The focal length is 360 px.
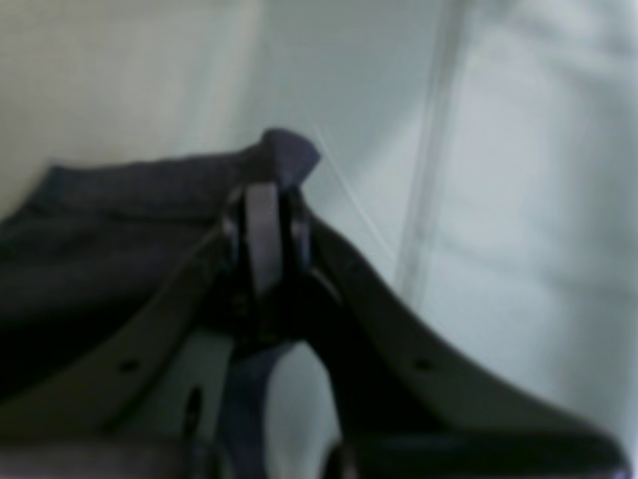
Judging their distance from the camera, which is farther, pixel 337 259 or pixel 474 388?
pixel 337 259

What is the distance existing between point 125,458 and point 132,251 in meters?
0.152

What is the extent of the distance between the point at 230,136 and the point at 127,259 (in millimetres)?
90

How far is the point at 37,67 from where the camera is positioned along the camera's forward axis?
188mm

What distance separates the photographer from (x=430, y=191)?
231 mm

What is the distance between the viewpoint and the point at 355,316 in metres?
0.069

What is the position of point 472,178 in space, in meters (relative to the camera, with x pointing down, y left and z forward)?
(-0.038, -0.094, 0.238)

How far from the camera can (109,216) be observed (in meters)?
0.172

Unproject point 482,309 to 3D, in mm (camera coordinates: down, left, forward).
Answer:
(41, -96, 229)

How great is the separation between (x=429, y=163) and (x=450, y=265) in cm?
6.3

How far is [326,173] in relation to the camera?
21.7 centimetres

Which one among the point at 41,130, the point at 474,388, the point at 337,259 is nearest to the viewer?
the point at 474,388

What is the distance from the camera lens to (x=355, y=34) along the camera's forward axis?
0.234 metres

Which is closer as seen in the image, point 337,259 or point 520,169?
point 337,259

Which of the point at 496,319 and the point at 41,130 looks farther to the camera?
the point at 496,319

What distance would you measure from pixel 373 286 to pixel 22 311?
0.542 ft

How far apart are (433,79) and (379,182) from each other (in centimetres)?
7.8

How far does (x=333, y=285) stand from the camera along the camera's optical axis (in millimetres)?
80

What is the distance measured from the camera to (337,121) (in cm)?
22.3

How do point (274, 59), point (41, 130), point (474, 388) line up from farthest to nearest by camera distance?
point (274, 59) → point (41, 130) → point (474, 388)

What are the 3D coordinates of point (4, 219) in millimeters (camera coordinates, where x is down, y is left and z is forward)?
(-10, 158, 166)

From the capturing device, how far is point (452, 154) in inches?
9.33

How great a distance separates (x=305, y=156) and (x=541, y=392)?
198 mm
